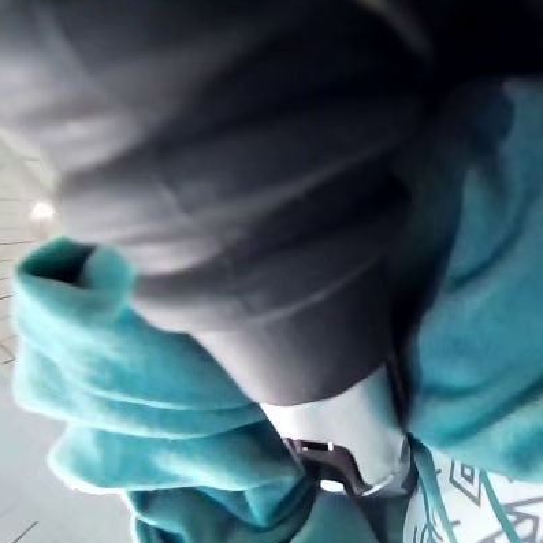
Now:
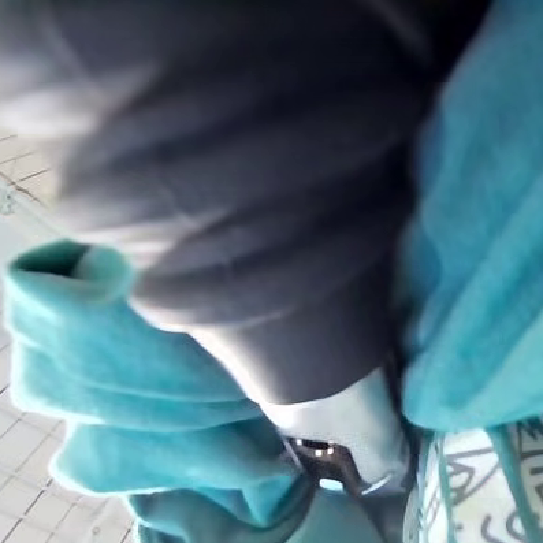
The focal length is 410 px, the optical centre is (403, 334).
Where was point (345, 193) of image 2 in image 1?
on the gripper
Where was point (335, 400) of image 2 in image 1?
moved
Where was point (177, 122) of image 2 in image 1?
on the gripper
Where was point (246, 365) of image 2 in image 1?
on the gripper
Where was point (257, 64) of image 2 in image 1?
on the gripper
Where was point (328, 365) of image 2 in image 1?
on the gripper
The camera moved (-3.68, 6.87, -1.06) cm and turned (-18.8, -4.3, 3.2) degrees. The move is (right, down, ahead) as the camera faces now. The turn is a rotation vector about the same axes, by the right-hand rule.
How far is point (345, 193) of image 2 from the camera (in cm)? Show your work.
Same point in image 1: it moves with the camera, so can't triangulate
Estimated depth: about 5.1 cm
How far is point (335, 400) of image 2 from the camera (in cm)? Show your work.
Same point in image 1: it moved, so can't triangulate
Estimated depth: about 7.0 cm
